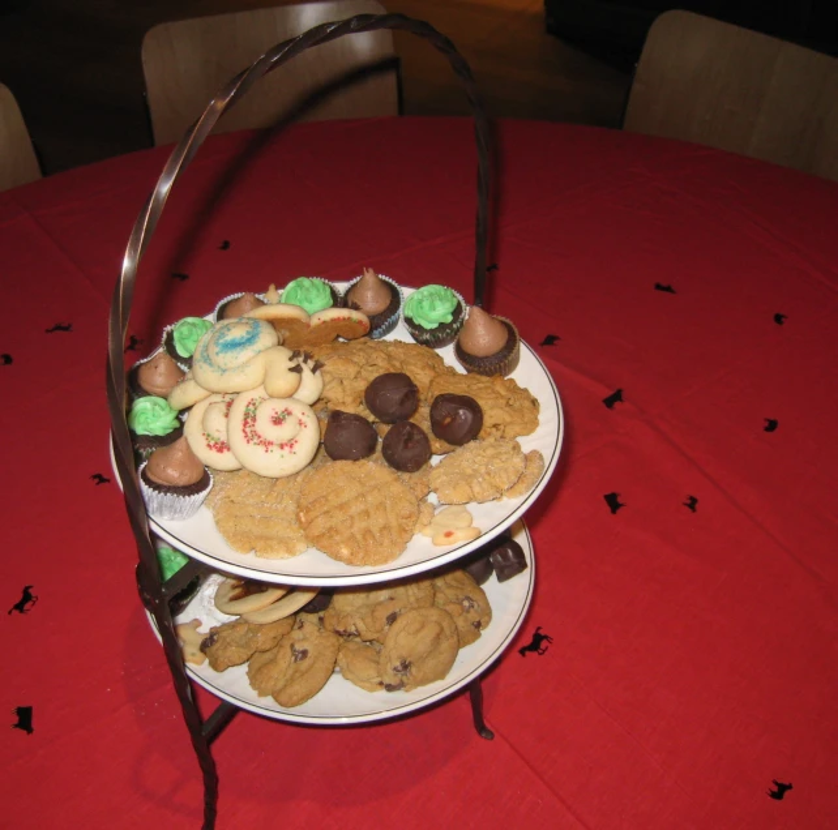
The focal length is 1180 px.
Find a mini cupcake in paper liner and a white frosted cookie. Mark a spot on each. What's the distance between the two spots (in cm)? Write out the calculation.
Mini cupcake in paper liner: pixel (174, 482), depth: about 67.5 cm
White frosted cookie: pixel (272, 433), depth: about 65.3 cm
Offset in the image plane: about 6.5 cm
Depth offset = 67.5 - 65.3 = 2.2 cm
Distance = sqrt(offset in the image plane^2 + depth offset^2) = sqrt(6.5^2 + 2.2^2) = 6.9 cm
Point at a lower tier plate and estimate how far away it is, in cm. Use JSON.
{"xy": [355, 697], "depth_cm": 74.5}
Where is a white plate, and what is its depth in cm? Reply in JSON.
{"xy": [420, 546], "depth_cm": 65.6}
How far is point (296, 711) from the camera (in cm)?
72.7
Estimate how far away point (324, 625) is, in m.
0.78
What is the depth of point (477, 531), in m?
0.65
